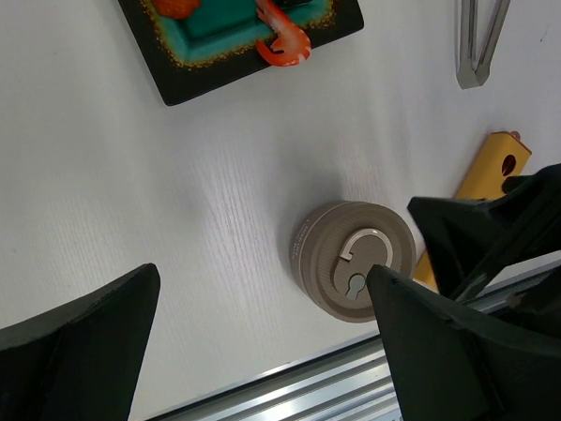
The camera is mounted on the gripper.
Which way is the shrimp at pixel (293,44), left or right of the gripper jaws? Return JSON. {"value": "right"}
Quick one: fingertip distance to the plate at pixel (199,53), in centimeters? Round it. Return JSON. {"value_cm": 25}
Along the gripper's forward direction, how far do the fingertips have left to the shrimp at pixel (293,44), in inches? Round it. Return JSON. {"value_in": 10}
